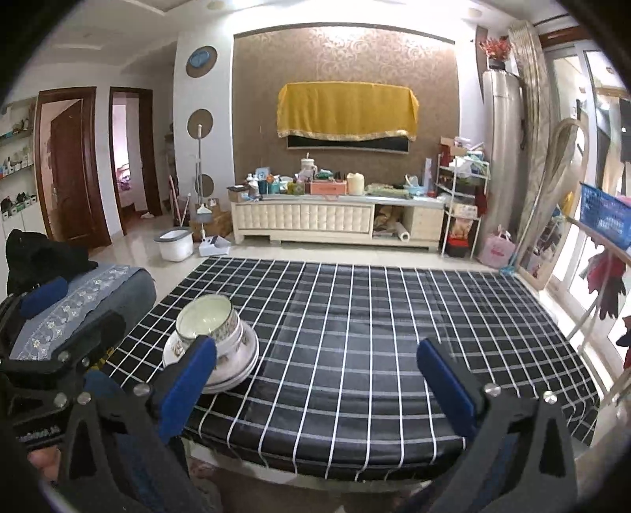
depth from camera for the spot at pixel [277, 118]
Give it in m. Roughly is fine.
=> About 1.8 metres
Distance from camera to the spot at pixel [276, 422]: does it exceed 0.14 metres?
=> Yes
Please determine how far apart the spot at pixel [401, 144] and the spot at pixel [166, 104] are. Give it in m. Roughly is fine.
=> About 3.2 metres
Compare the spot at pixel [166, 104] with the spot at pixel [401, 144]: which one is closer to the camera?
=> The spot at pixel [401, 144]
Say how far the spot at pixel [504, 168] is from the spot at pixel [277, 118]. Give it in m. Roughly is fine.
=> About 2.0 metres
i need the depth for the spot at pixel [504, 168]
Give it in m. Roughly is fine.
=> About 1.4 metres
